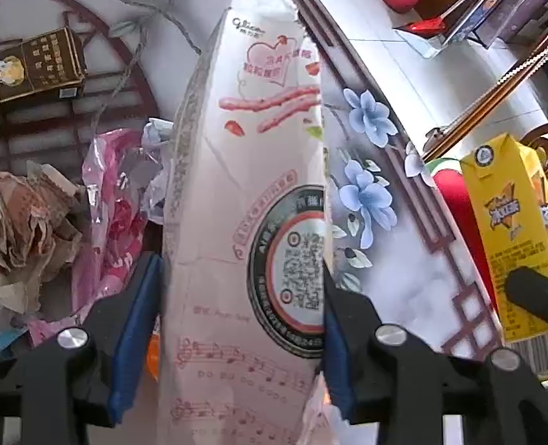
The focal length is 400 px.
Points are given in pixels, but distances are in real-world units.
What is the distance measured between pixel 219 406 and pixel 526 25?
3691mm

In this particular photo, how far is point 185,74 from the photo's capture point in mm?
295

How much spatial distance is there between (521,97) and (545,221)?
2861mm

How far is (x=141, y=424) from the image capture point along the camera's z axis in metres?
0.195

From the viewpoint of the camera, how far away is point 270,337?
94 millimetres

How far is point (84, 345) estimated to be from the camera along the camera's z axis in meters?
0.075

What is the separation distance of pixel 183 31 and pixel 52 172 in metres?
0.194

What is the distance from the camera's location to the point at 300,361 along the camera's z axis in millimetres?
94

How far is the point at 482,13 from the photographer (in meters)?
1.944

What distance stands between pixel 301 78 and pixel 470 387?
0.092 meters

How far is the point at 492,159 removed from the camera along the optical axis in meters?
0.189

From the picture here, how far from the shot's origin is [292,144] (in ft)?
0.341

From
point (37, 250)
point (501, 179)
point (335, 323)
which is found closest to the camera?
point (335, 323)

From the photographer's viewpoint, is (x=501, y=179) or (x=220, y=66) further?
(x=501, y=179)

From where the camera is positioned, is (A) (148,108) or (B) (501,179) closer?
(B) (501,179)

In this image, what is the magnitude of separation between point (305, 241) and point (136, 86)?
0.230m

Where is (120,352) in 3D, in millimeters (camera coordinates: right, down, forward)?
(-32, 29, 78)

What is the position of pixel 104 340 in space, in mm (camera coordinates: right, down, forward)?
(-37, 28, 81)

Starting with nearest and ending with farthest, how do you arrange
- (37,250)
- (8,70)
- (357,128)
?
(37,250) < (8,70) < (357,128)

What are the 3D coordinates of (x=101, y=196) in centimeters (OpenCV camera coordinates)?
(-8.9, -1.2, 19.3)

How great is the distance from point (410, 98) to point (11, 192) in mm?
1818

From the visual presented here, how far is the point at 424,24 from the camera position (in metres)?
1.850

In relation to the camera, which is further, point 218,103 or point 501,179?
point 501,179
